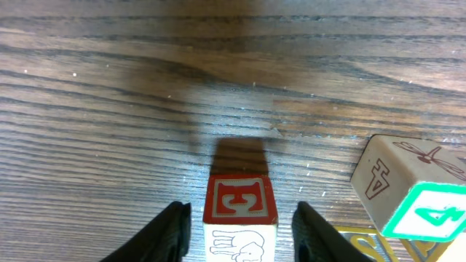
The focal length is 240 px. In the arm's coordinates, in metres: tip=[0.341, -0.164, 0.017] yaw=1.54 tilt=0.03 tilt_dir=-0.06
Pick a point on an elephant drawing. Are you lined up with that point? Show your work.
Elephant drawing: pixel (240, 244)
Where the gripper would land: (231, 215)
Error right in the picture ≈ 0.003 m
Error up in the picture ≈ -0.009 m
Picture right, in the arm's axes = (cos(yaw), sin(yaw)) = (cos(1.54), sin(1.54)) = (0.031, 1.000)
Picture up, in the arm's axes = (-sin(yaw), cos(yaw)) = (-1.000, 0.031)
Move = error right × picture right + error up × picture up = 0.003 × (0.031, 1.000) + (-0.009) × (-1.000, 0.031) = (0.009, 0.003) m
Goal = tip + move = (0.341, -0.164) + (0.009, 0.003) = (0.350, -0.161) m
Length of the move = √(0.009² + 0.003²) = 0.009 m
Lined up (within 0.02 m)? 0.009 < 0.02, so yes
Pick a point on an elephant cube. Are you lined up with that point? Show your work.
Elephant cube: pixel (240, 210)
Where the gripper would land: (231, 215)
Error right in the picture ≈ 0.003 m
Error up in the picture ≈ 0.001 m
Picture right, in the arm's axes = (cos(yaw), sin(yaw)) = (cos(1.54), sin(1.54)) = (0.031, 1.000)
Picture up, in the arm's axes = (-sin(yaw), cos(yaw)) = (-1.000, 0.031)
Move = error right × picture right + error up × picture up = 0.003 × (0.031, 1.000) + 0.001 × (-1.000, 0.031) = (-0.001, 0.003) m
Goal = tip + move = (0.341, -0.164) + (-0.001, 0.003) = (0.340, -0.161) m
Length of the move = √((-0.001)² + 0.003²) = 0.003 m
Lined up (within 0.02 m)? 0.003 < 0.02, so yes
